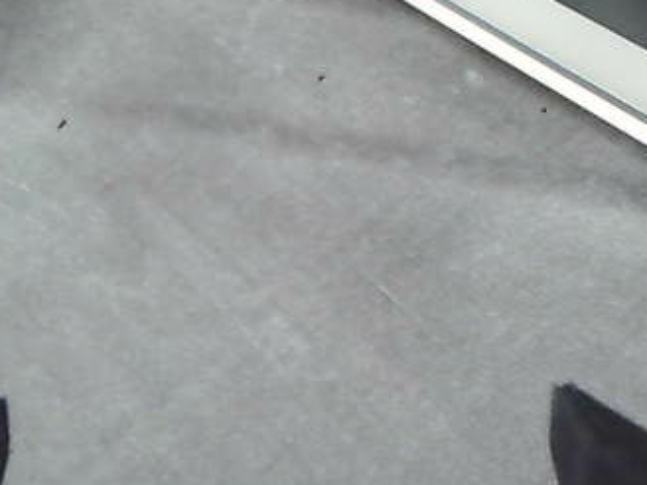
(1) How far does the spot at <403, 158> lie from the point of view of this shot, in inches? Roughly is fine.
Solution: About 15 in.
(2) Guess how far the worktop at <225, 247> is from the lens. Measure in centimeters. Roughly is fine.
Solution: About 37 cm.
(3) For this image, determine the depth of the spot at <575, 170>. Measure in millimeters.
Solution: About 368 mm.
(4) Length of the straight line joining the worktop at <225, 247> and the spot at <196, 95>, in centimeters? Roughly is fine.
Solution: About 8 cm.
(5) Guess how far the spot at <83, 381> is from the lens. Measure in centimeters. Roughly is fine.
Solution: About 35 cm.
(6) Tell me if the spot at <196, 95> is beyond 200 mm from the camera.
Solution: Yes.
